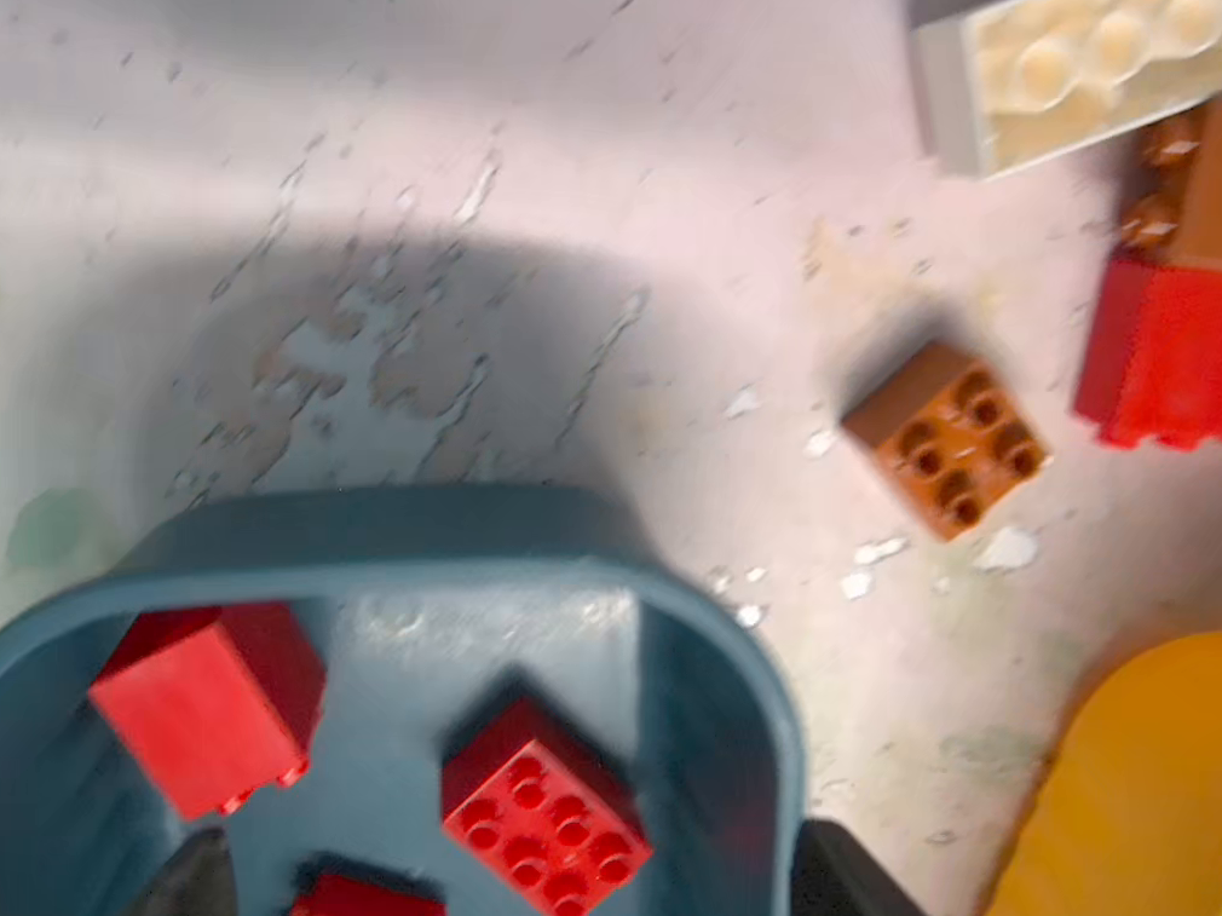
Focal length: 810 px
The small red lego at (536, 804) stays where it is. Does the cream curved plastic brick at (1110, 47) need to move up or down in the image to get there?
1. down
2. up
1
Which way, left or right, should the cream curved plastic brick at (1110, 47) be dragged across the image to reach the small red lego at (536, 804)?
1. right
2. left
2
